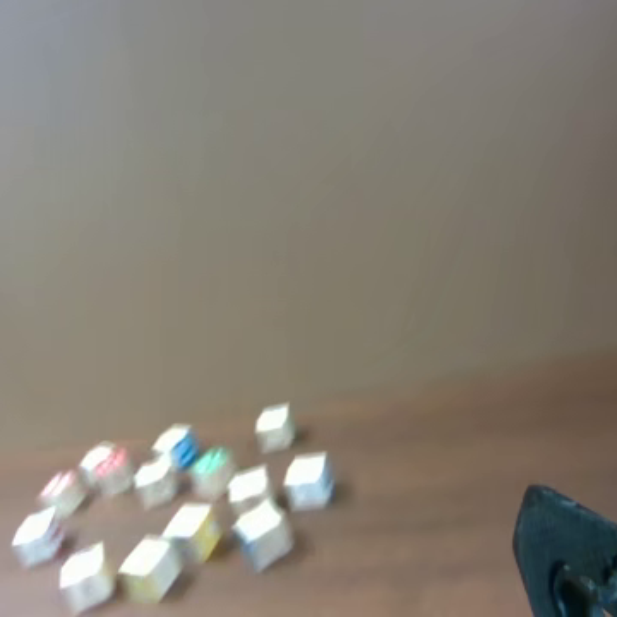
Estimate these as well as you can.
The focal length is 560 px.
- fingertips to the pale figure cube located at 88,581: 0.403 meters.
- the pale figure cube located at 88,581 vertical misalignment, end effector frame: Down by 0.304 meters.
